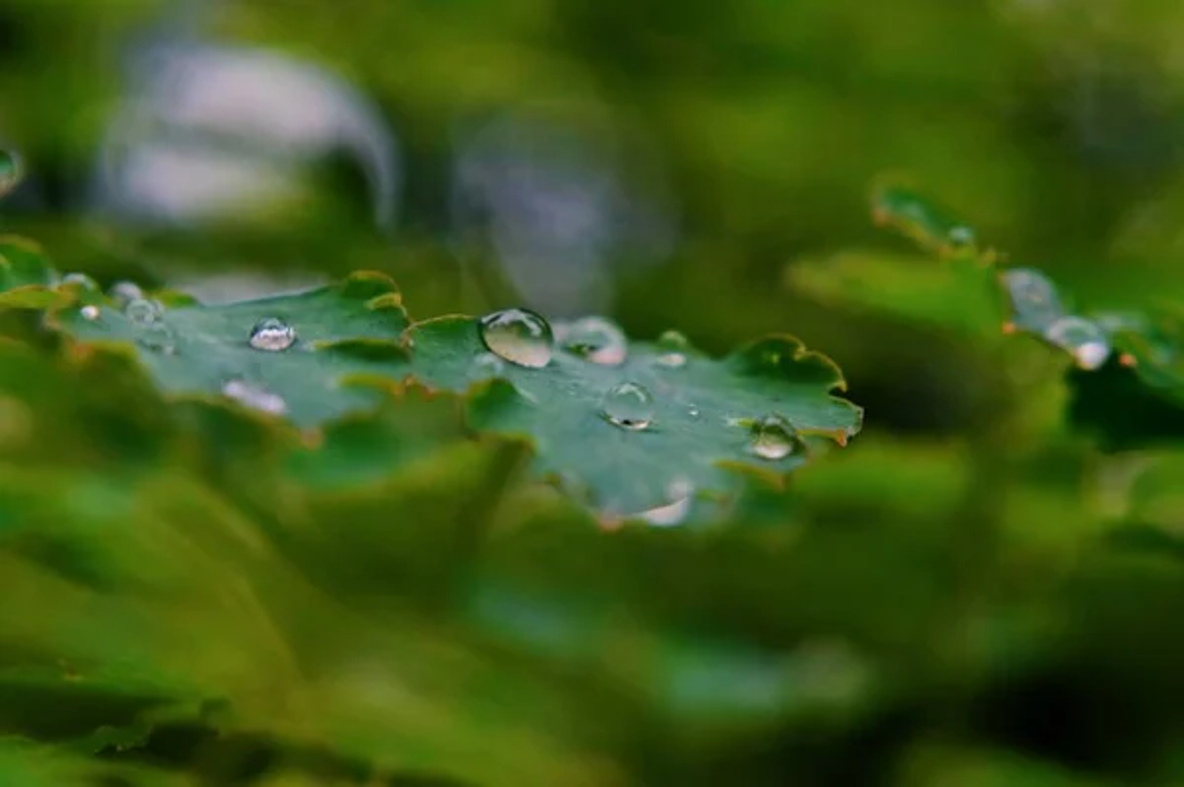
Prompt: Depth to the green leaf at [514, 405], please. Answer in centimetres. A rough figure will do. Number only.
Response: 11

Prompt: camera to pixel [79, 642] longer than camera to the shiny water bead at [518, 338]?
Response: Yes

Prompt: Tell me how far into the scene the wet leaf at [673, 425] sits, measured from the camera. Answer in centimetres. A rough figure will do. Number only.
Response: 11

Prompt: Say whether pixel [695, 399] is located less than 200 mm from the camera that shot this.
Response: Yes

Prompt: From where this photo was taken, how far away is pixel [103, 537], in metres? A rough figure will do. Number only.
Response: 0.15

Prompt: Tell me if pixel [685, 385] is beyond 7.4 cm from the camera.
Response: Yes

